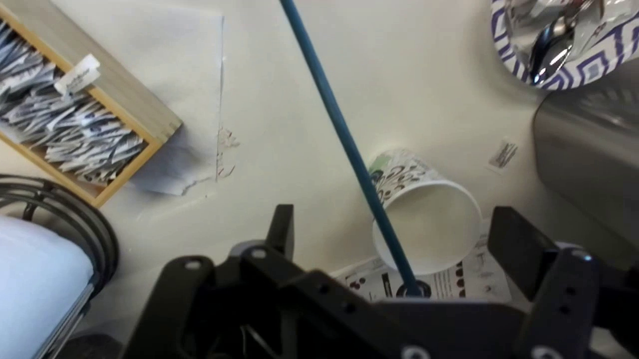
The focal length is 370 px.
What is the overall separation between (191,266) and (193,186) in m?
0.305

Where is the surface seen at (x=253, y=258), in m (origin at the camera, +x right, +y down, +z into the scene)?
(-0.021, 0.024, 0.113)

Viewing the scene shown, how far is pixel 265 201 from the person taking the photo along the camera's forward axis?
1.336ft

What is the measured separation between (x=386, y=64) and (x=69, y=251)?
355 mm

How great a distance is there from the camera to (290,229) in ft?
0.452

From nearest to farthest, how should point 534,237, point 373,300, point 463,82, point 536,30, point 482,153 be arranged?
point 534,237 → point 536,30 → point 463,82 → point 482,153 → point 373,300

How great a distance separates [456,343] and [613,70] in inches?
15.57

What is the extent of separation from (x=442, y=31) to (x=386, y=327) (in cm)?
32.8

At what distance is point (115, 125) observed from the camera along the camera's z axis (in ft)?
0.960

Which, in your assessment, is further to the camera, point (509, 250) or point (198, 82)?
point (198, 82)

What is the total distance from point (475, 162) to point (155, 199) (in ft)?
1.155

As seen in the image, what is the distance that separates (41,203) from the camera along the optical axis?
0.355 metres

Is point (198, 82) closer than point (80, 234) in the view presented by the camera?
Yes

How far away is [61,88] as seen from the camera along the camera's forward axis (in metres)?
0.273

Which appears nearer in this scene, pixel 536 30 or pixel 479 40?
pixel 536 30

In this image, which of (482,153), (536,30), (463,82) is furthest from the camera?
(482,153)

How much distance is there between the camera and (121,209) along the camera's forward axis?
0.399 meters

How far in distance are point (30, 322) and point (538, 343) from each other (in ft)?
1.230

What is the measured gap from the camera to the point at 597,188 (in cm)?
32.0

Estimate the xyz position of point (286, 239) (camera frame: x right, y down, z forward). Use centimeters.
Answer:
(-1.3, 2.1, 12.9)

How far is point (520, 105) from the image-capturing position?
1.237ft

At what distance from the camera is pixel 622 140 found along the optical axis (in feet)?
0.941

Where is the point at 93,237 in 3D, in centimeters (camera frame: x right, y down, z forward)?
(-25.1, 6.3, 40.2)
